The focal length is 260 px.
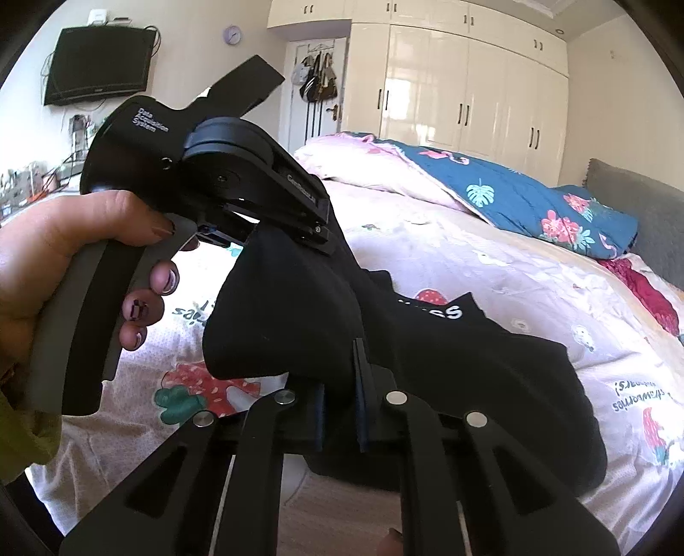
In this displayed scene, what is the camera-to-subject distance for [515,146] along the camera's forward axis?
76.67 inches

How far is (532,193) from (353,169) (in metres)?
0.781

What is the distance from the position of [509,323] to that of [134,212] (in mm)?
432

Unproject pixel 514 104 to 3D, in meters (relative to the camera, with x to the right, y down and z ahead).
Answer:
(1.733, -1.755, 1.724)

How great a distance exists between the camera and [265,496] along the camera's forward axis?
1.54 inches

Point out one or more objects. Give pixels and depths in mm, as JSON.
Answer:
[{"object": "blue flowered quilt", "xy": [535, 201], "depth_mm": 772}, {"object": "strawberry-print bedcover", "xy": [513, 273], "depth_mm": 453}]

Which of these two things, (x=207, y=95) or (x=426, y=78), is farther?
(x=426, y=78)

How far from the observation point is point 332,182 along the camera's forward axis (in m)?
1.149

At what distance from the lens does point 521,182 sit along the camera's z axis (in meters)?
0.805

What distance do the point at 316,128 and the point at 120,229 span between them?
3.322m

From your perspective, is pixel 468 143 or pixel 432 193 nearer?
pixel 432 193

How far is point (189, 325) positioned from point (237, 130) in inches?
9.71

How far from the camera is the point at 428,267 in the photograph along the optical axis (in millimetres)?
445

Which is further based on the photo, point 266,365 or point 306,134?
point 306,134

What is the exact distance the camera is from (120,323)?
79mm

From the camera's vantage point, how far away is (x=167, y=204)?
9.1 cm

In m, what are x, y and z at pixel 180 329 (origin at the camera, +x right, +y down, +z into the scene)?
(-0.179, 0.054, 0.252)

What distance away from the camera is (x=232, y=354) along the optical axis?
0.304 feet
